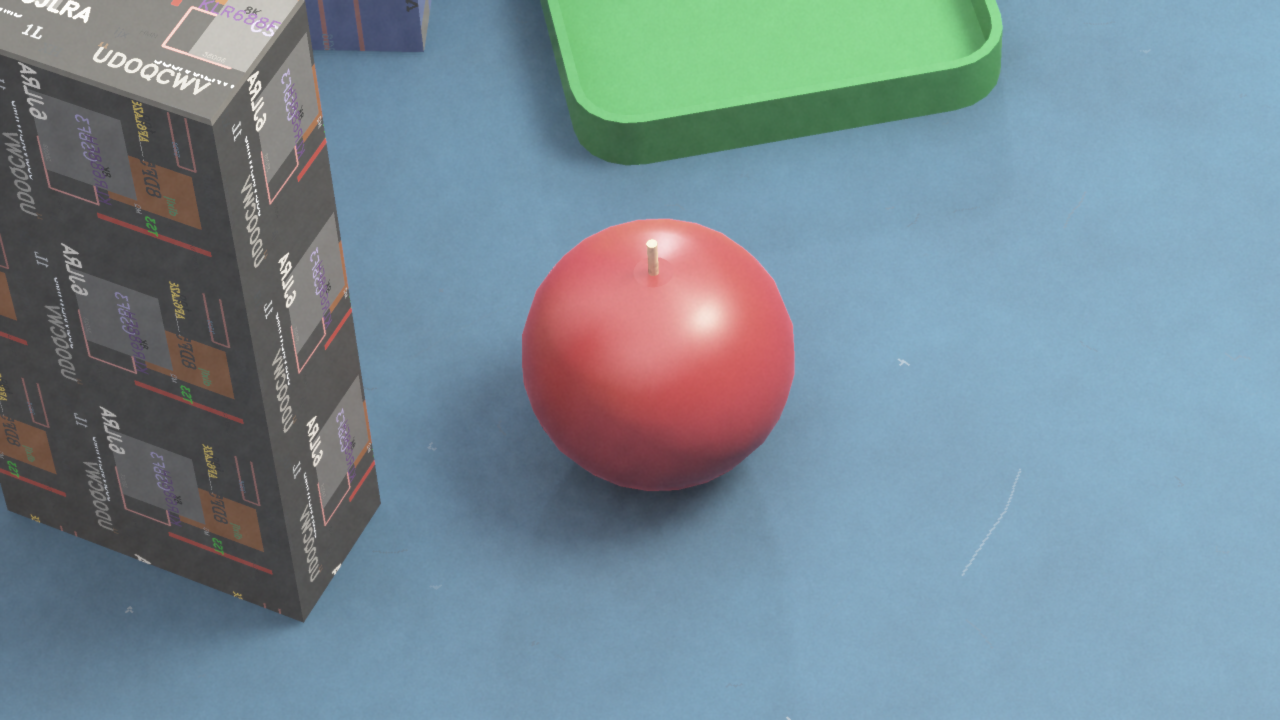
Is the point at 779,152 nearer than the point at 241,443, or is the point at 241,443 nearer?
the point at 241,443

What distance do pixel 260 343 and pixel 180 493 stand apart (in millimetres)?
72

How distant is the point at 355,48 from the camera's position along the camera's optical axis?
3.385 ft

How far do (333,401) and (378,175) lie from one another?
0.133 m

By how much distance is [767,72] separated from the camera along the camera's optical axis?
1018mm

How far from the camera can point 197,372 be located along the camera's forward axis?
85.0 centimetres

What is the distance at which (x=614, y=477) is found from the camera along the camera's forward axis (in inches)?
35.85

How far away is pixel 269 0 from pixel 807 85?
0.813ft

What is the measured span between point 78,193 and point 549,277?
13.8 cm

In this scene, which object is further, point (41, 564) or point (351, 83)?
point (351, 83)

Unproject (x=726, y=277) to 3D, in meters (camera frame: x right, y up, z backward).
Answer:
(0.020, 0.020, -0.901)

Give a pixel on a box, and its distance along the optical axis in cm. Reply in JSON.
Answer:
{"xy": [178, 294], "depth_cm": 83.0}

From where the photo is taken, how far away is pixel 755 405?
901 mm

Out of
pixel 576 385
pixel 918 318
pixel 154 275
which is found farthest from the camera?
pixel 918 318

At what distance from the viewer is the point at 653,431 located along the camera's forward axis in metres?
0.894

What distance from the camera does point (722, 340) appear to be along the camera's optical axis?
0.893 meters

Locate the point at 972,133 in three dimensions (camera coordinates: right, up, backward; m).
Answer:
(0.088, 0.060, -1.005)

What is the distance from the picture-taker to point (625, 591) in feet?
3.000
